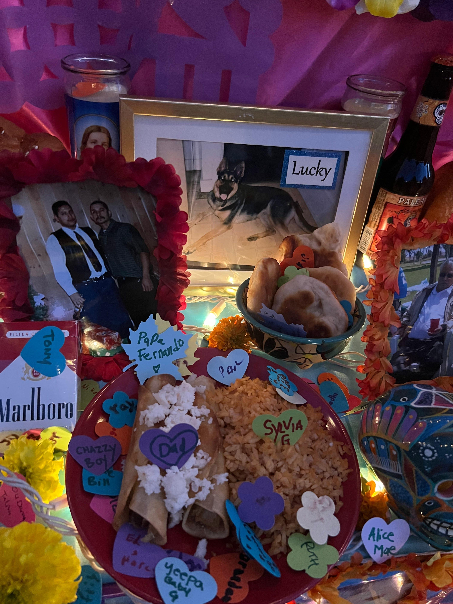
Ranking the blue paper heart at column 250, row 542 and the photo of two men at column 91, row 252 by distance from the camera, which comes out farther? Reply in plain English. My answer is the photo of two men.
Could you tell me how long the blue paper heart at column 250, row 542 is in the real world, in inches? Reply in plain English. 2in, roughly.
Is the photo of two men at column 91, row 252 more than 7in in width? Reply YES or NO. NO.
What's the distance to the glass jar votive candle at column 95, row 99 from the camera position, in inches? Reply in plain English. Maybe 19in.
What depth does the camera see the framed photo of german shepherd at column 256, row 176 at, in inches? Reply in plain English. Looks like 22in.
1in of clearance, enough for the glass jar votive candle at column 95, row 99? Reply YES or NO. NO.
